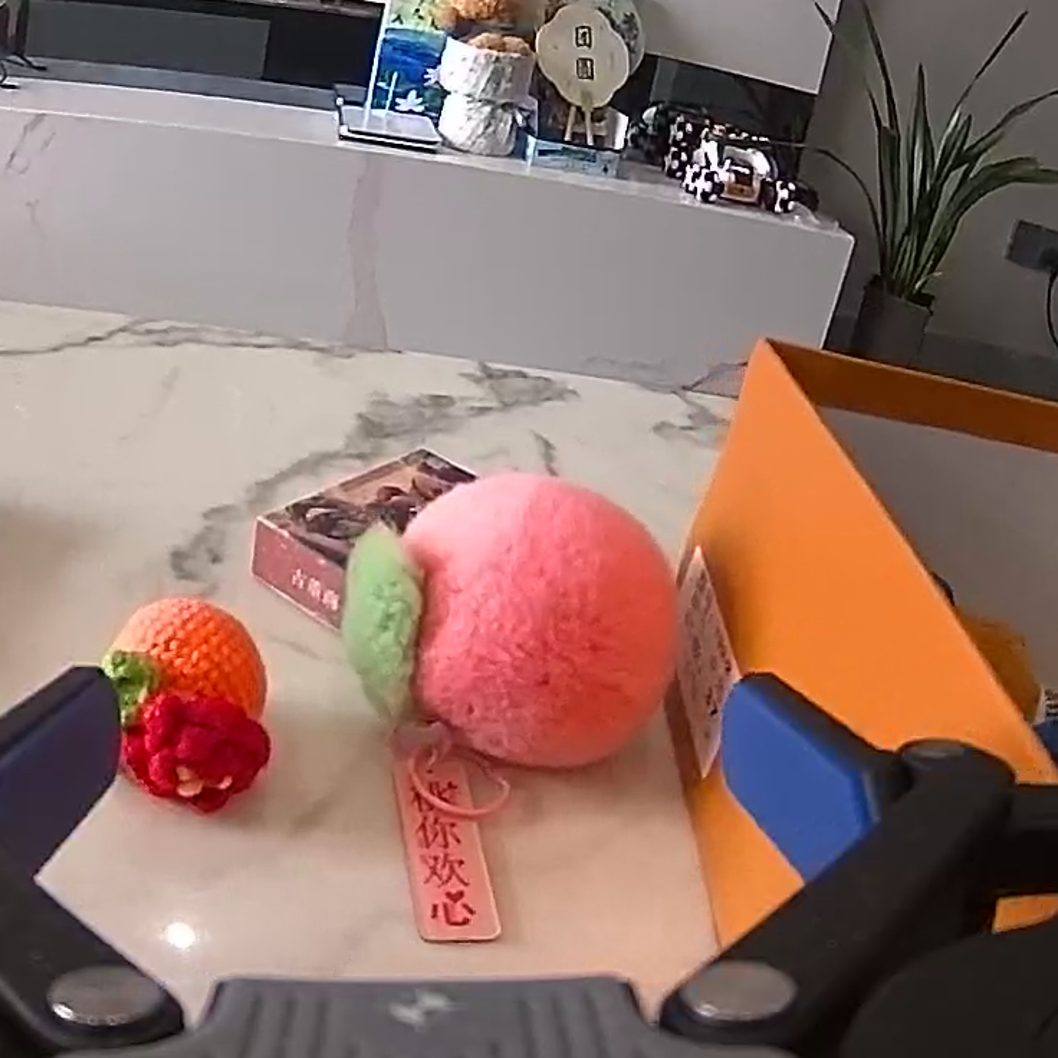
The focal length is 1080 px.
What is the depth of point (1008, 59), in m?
1.751
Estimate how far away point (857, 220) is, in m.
1.851
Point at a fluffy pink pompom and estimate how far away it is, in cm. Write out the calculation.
Position in the image: (552, 598)
Endpoints: (532, 474), (553, 767)
Size in the image = √((553 − 532)² + (767 − 474)²) = 294 px
Actual size ≈ 7.6 cm
Depth = focal length × actual size / size in the image = 1080 × 7.6 / 294 = 27.9 cm
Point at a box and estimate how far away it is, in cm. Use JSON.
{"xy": [304, 539], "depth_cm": 33.2}
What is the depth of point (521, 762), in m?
0.273
